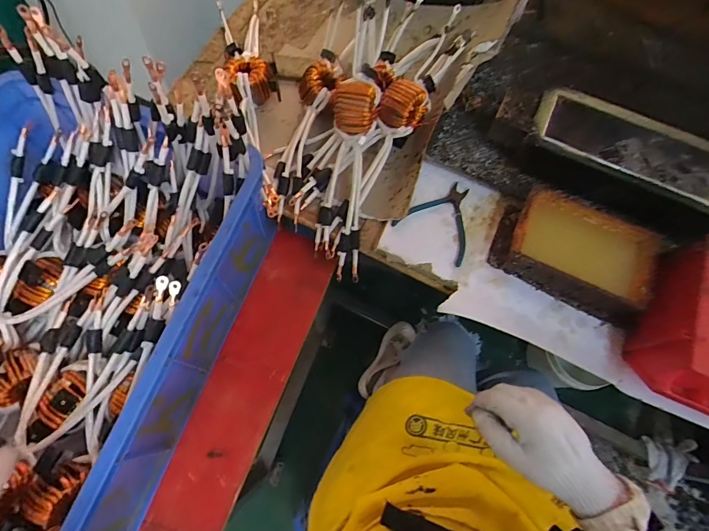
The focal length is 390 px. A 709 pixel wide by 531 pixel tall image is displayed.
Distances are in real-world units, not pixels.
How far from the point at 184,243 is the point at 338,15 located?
510 mm

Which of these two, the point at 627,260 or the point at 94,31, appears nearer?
the point at 627,260

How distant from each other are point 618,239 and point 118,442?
2.381 feet

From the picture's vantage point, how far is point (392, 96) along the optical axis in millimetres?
660

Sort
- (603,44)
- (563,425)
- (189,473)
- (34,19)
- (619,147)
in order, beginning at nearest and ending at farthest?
(563,425) → (34,19) → (189,473) → (619,147) → (603,44)

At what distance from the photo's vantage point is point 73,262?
554mm

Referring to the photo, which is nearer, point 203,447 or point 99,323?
point 99,323

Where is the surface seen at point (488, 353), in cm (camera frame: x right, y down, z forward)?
(53.0, 34.8, 154.0)

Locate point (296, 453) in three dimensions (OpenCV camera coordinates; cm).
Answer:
(-17.8, 57.4, 119.0)

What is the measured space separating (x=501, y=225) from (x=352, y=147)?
0.287 m

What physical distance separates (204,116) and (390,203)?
1.072 feet

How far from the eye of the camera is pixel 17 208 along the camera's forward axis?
61.5 cm

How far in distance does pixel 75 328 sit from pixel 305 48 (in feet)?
2.207

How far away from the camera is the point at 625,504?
35.2cm

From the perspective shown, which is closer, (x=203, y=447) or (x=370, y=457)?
(x=370, y=457)

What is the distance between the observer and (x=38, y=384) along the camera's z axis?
0.500 metres

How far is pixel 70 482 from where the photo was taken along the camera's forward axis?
445 mm

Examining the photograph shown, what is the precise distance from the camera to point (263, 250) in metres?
0.693

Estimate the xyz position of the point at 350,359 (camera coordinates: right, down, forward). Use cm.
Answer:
(-1.5, 33.0, 136.7)

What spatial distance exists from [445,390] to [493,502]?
0.153 m

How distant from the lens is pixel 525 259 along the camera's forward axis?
0.572 meters

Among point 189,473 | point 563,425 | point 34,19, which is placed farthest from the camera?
point 189,473

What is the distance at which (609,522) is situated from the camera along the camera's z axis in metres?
0.347
